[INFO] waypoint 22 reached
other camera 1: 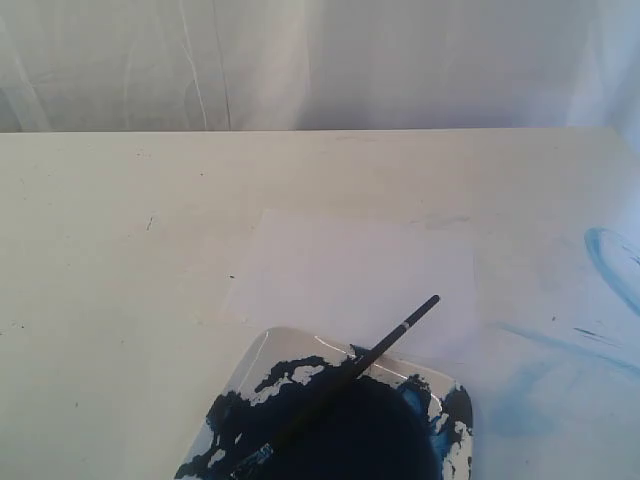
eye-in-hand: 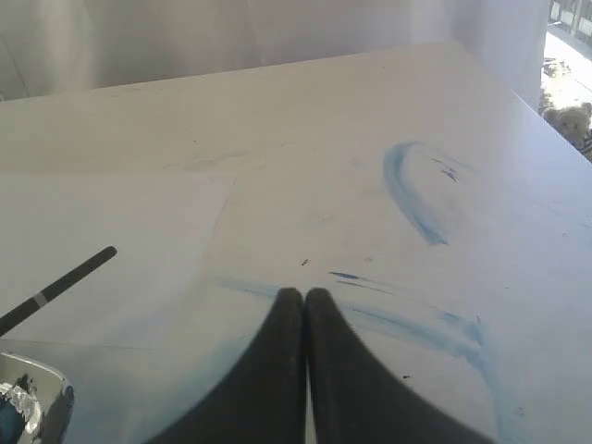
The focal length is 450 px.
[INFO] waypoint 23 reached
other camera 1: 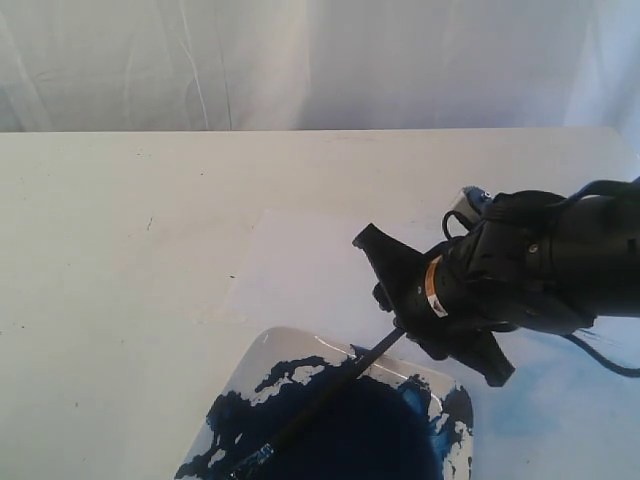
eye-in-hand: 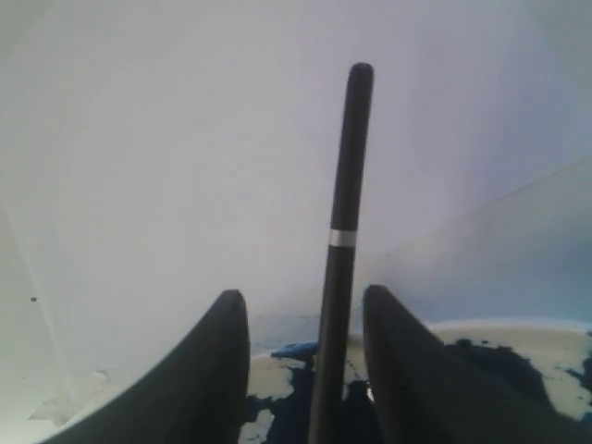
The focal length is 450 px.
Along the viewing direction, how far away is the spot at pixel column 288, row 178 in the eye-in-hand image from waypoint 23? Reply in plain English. It's about 202mm away.
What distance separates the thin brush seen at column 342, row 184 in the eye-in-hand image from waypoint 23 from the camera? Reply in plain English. About 162mm from the camera.
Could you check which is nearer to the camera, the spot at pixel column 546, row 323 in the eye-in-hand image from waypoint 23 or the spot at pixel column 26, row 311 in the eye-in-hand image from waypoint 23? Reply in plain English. That's the spot at pixel column 546, row 323 in the eye-in-hand image from waypoint 23.
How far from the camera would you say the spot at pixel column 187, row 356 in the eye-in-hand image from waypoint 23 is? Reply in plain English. Its depth is about 85mm.
